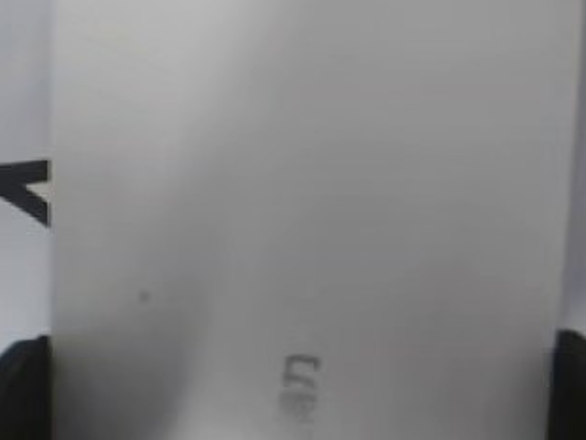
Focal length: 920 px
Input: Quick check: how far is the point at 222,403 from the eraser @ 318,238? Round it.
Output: Roughly 2 cm in a straight line.
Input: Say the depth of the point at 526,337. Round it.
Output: Approximately 11 cm.
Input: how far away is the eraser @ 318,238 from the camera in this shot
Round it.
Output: Close to 11 cm.
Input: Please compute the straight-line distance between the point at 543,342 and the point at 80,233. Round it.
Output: They're about 5 cm apart.
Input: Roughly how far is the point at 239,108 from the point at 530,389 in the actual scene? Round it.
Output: It comes to 5 cm.
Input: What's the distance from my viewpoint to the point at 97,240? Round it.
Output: 11 cm.
